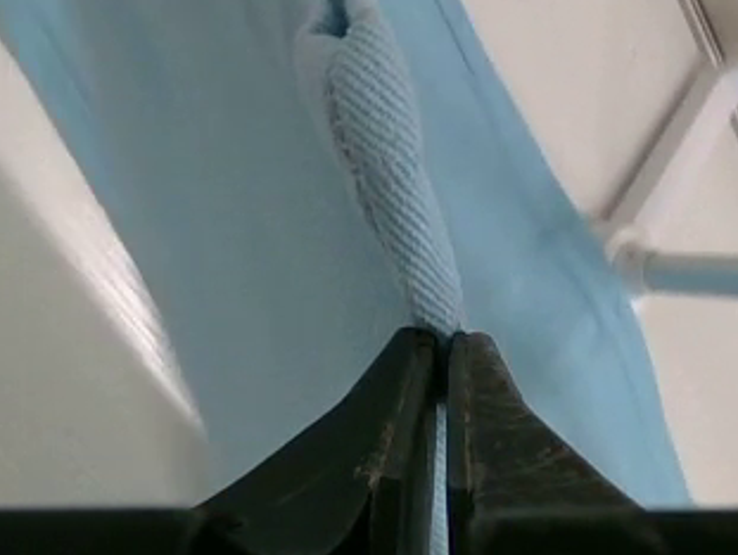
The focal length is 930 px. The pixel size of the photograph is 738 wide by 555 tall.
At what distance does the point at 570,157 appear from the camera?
1.829ft

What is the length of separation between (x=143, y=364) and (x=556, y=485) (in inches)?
13.73

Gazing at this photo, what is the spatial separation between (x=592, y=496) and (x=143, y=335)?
352mm

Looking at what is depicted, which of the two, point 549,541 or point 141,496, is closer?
point 549,541

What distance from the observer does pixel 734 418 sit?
65.8 cm

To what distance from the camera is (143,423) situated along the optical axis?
0.413m

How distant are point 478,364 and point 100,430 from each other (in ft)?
1.022

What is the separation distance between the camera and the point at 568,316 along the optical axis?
53.4 cm

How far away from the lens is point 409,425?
0.102 meters

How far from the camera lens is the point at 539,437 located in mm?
95

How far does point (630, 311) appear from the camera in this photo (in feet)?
1.805

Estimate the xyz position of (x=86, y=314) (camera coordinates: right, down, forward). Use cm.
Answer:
(-11.5, 1.5, 39.8)

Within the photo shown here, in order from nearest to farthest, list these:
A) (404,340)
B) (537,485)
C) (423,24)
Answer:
(537,485) < (404,340) < (423,24)

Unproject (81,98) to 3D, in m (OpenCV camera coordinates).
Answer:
(-0.116, -0.073, 0.390)

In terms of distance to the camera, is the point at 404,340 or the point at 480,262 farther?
the point at 480,262

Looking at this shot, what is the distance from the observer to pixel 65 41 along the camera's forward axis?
38.6 centimetres

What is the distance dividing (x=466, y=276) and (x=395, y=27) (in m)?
0.137

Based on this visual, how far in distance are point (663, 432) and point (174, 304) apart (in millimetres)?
356

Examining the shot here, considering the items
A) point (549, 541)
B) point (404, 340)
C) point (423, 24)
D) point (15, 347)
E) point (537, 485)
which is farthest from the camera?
point (423, 24)

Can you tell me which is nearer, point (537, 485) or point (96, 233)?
point (537, 485)

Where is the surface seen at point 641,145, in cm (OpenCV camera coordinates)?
(18.0, -8.7, 59.5)

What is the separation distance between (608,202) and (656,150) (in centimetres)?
5.6

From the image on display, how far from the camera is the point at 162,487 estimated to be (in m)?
0.418
